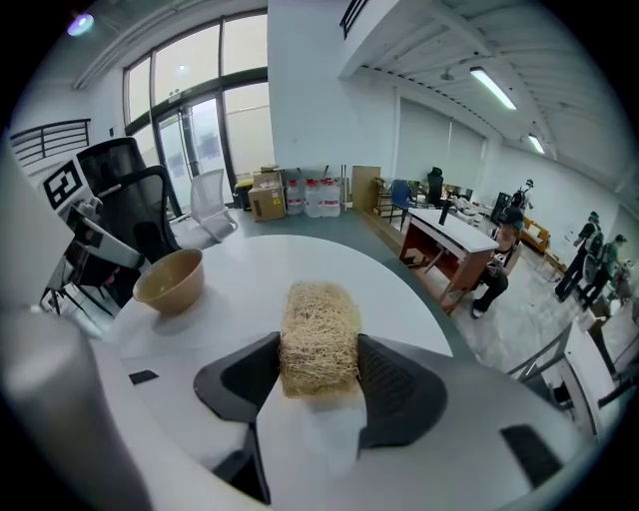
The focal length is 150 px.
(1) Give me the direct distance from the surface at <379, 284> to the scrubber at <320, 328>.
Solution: 14.3 centimetres
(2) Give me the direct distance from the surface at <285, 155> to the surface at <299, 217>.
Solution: 118.5 centimetres
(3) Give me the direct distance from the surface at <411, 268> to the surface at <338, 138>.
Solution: 244.6 centimetres
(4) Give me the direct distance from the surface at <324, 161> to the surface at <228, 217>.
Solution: 211.0 centimetres
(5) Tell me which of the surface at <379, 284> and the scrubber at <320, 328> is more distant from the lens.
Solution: the surface at <379, 284>
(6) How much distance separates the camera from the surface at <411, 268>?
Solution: 143.1 centimetres
